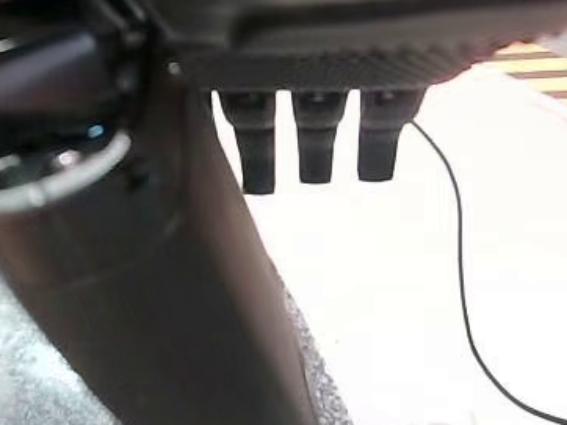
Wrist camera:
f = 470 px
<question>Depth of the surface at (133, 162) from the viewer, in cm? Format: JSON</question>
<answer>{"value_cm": 6.1}</answer>
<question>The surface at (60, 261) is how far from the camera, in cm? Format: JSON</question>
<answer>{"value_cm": 6.3}</answer>
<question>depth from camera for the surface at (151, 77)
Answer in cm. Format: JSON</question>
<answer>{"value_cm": 6.3}</answer>
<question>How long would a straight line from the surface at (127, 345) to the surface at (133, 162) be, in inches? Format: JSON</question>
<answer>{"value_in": 1.2}</answer>
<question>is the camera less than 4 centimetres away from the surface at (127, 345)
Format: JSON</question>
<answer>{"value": false}</answer>
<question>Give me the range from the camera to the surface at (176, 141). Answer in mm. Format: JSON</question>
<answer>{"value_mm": 67}</answer>
